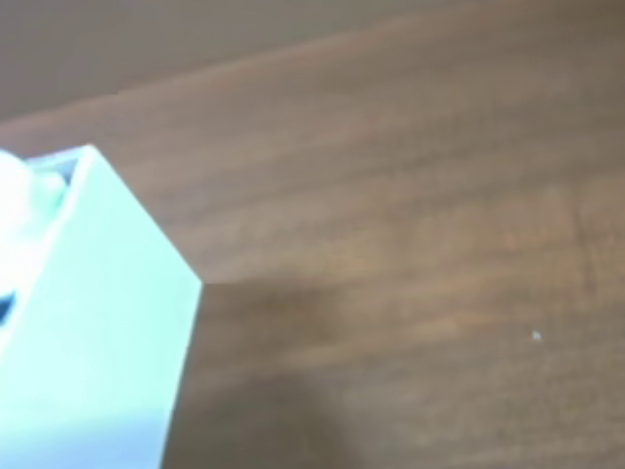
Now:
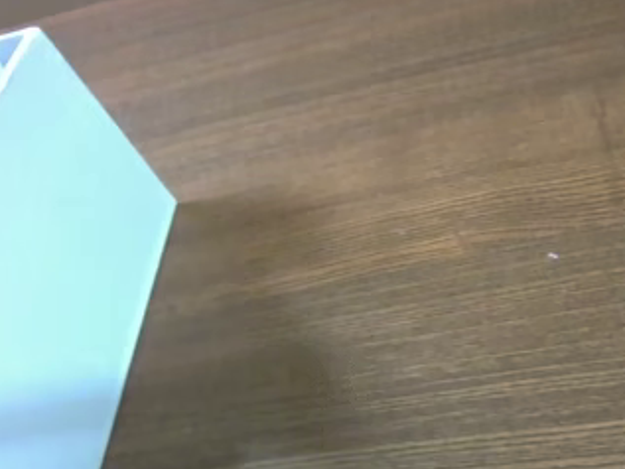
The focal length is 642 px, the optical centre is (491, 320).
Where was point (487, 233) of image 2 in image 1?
[480, 315]
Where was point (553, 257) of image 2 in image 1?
[537, 337]
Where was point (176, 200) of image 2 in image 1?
[202, 281]
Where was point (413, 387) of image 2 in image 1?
[418, 454]
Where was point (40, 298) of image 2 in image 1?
[99, 382]
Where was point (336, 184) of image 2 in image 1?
[345, 269]
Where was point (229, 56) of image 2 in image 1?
[245, 146]
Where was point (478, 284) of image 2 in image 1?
[472, 362]
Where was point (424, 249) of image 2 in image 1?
[425, 329]
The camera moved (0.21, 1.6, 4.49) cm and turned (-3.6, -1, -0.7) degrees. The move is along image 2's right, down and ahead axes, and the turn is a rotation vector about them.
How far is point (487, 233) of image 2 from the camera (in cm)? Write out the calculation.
Same point in image 1: (480, 315)
Lens distortion: small
With the camera's turn undone = (480, 315) rotated by (3.6, 1, 0.7) degrees = (492, 275)
Shift in y = 275 - 233 = 42 px
Pixels from centre = 275 - 320 = -45 px
Depth = (focal length * move down - pixels from centre * move ahead) / shift = (642 * 1.6 - (-45) * 4.49) / 42 = (1027.2 - (-202.05)) / 42 = 1229.25 / 42 = 29.3 cm
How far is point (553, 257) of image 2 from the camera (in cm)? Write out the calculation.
Same point in image 1: (537, 337)
Lens distortion: small
With the camera's turn undone = (537, 337) rotated by (3.6, 1, 0.7) degrees = (548, 297)
Shift in y = 297 - 257 = 40 px
Pixels from centre = 297 - 320 = -23 px
Depth = (focal length * move down - pixels from centre * move ahead) / shift = (642 * 1.6 - (-23) * 4.49) / 40 = (1027.2 - (-103.27)) / 40 = 1130.47 / 40 = 28.3 cm
